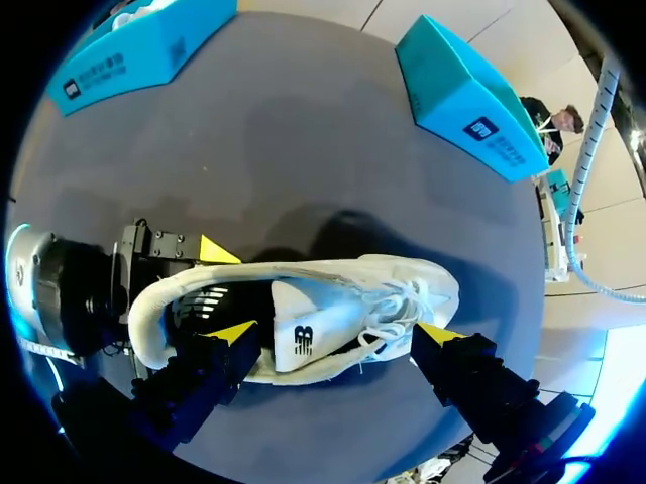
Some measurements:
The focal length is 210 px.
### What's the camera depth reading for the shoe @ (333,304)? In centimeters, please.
12.1 centimetres.

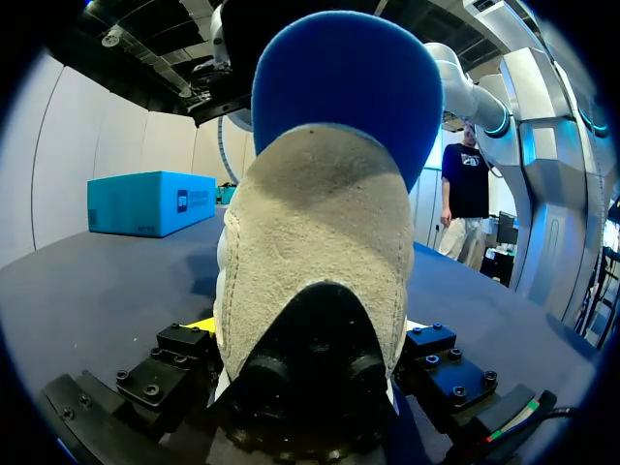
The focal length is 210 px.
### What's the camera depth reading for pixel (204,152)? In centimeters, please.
237.0 centimetres.

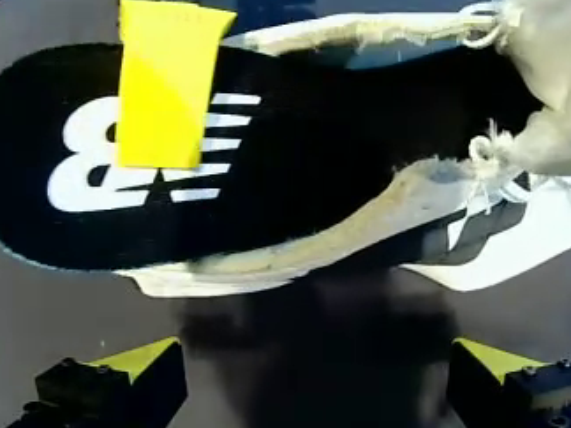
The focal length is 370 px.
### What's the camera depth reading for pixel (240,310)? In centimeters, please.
17.9 centimetres.

